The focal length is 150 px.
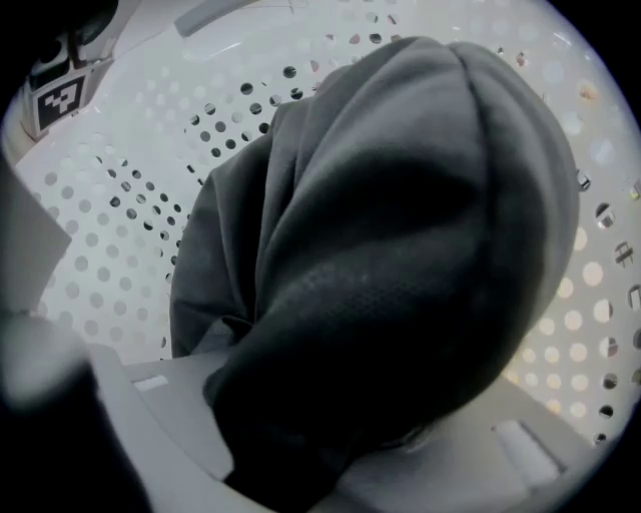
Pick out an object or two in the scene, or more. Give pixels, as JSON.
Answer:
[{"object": "dark garment", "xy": [401, 249]}, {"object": "basket wall", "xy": [121, 199]}]

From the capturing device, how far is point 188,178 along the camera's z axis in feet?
2.346
